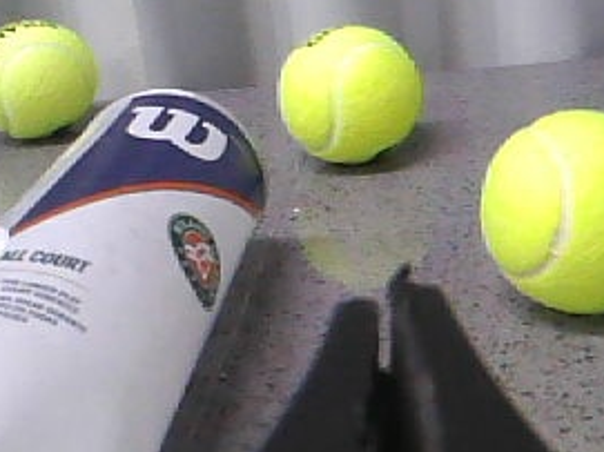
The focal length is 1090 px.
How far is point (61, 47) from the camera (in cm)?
59.7
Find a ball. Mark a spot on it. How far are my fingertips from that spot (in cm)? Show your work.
Where the fingertips would meet: pixel (394, 373), depth: about 11.7 cm
Ball: pixel (585, 190), depth: about 33.1 cm
Ahead = object depth - fingertip depth = 33.1 - 11.7 = 21.4 cm
Right of the fingertips: about 5.9 cm
Down from the fingertips: about 0.3 cm
Total distance = sqrt(ahead^2 + right^2 + down^2) = sqrt(21.4^2 + 5.9^2 + 0.3^2) = 22.2 cm
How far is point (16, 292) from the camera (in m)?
0.262
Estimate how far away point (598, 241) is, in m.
0.328
